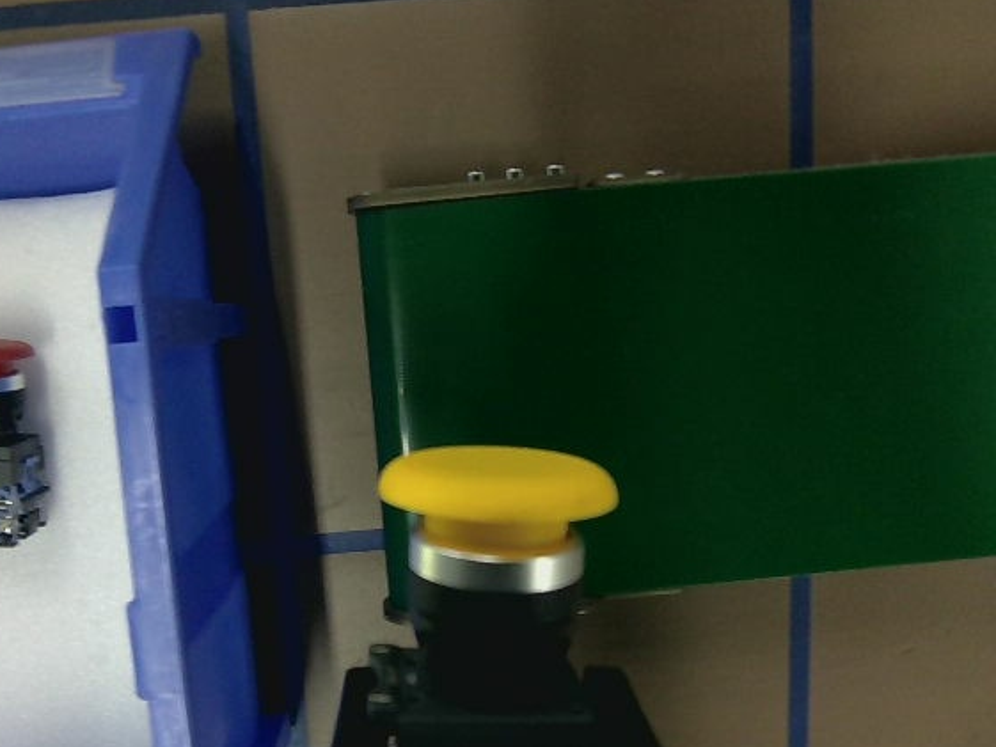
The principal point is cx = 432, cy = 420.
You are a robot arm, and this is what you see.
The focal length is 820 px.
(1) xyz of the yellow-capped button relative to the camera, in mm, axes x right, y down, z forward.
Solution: [11, 14, 144]
